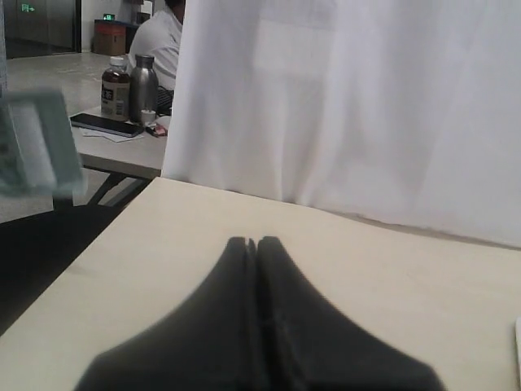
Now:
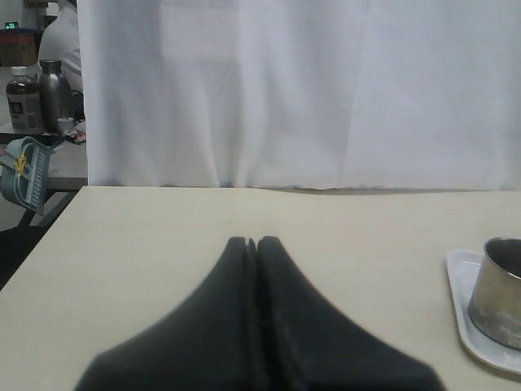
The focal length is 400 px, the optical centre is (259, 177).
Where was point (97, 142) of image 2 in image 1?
[177, 139]
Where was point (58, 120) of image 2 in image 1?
[141, 112]
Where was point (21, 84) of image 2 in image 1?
[116, 73]
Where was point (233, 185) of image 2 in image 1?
[295, 201]
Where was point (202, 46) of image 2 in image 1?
[292, 63]
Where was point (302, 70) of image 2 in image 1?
[388, 99]
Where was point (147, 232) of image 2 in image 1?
[209, 232]
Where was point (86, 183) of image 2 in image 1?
[159, 175]
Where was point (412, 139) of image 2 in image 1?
[493, 188]
